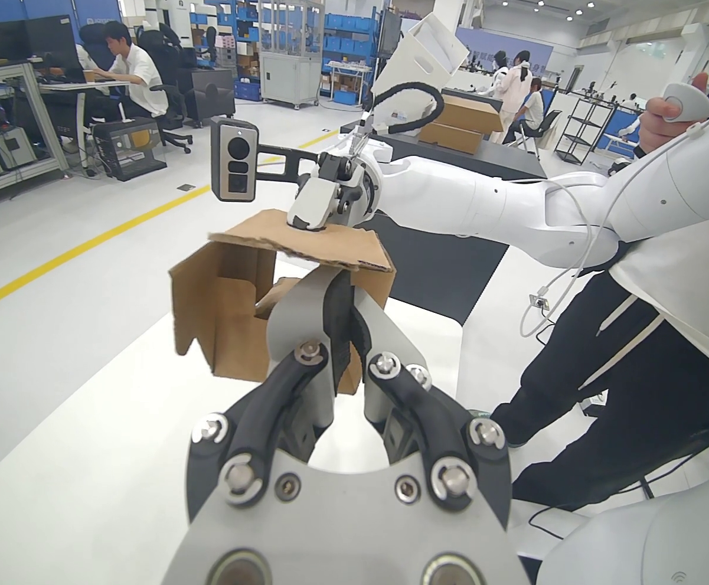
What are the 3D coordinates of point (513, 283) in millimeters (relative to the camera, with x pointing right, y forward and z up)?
(1153, 2051, 68)

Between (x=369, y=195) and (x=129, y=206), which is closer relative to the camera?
(x=369, y=195)

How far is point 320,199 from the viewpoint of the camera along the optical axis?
182mm

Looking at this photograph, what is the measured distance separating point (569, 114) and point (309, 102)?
5213 mm

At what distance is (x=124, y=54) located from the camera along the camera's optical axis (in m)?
2.143

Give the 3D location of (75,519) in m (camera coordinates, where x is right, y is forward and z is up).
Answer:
(-0.359, 0.315, -0.293)

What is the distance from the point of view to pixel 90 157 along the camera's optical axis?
224.8 centimetres

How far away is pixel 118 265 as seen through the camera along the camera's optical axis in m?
1.577

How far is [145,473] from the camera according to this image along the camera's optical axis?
37.0cm

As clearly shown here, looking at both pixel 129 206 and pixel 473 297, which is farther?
pixel 129 206

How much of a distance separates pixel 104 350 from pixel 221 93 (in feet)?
13.293

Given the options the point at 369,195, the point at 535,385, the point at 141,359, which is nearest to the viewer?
the point at 369,195

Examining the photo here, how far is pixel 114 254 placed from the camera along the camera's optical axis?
164.1 cm

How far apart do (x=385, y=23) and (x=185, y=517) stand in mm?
8318

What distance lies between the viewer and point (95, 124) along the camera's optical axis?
6.827 feet

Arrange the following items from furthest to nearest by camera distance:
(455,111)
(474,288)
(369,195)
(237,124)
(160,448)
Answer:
(474,288) → (455,111) → (160,448) → (369,195) → (237,124)

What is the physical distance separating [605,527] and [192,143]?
4097mm

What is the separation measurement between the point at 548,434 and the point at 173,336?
4.908ft

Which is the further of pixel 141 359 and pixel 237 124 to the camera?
pixel 141 359

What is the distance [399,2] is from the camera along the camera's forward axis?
6044 millimetres

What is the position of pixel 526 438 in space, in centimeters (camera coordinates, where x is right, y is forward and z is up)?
(63.8, 102.7, -53.9)

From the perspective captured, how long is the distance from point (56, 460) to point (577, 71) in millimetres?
8559

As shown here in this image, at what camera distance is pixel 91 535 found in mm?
307
